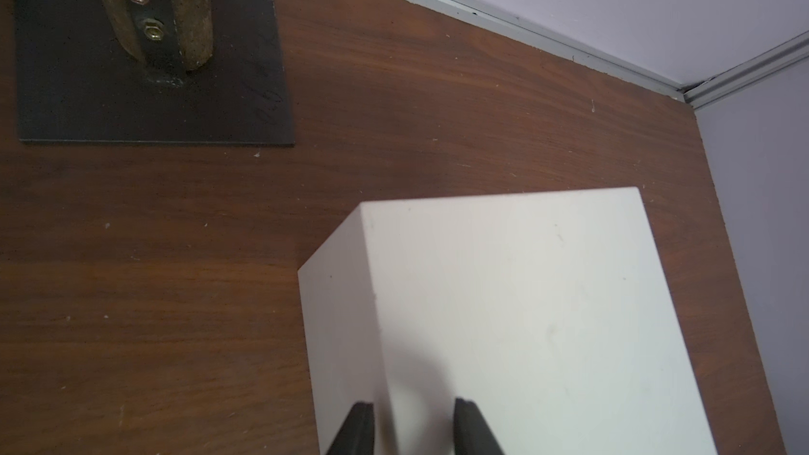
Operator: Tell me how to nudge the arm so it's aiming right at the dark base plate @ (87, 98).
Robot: You'd go 19 centimetres left and 6 centimetres up.
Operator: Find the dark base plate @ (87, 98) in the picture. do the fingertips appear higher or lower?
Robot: In the picture, the fingertips appear lower than the dark base plate @ (87, 98).
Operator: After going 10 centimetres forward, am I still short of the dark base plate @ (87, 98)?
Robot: yes
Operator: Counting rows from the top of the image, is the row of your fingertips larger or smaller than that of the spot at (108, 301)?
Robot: The row number is larger for the fingertips.
